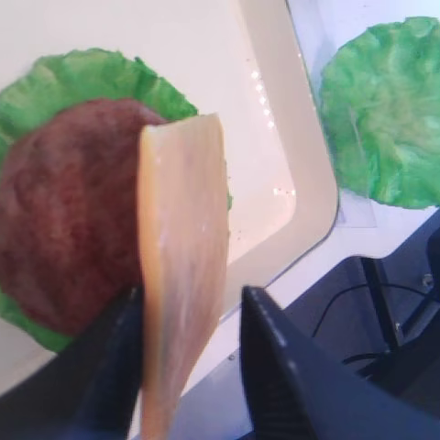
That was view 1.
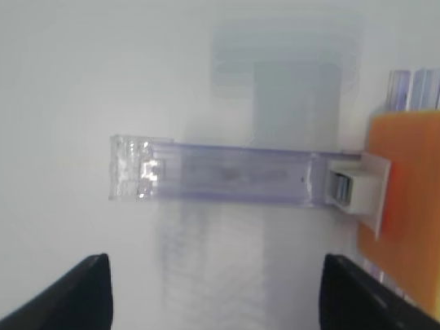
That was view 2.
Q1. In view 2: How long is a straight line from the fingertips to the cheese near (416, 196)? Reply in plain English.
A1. Distance from the fingertips to the cheese near (416, 196): 10.6cm.

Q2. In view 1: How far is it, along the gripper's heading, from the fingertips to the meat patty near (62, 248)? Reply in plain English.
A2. The approach-axis offset between the TCP and the meat patty near (62, 248) is 2.5cm.

